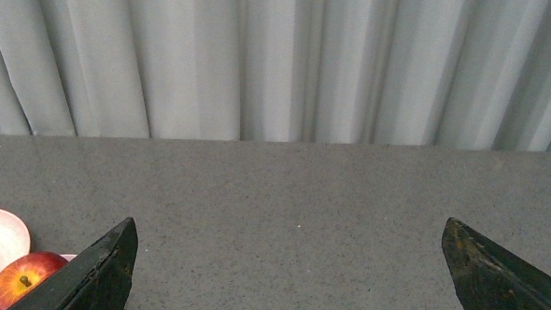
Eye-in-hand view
To line the hand up with the apple seen at (19, 282), how far left or right, and how far up or down in centimeters? No need to be exact. Leave out the unit. Count left and up as positive.
(+20, -18)

How deep is the apple seen at (19, 282) relative to the fingertips, in the gripper's pointing direction in centimeters? No need to be exact. Leave out the unit.
13

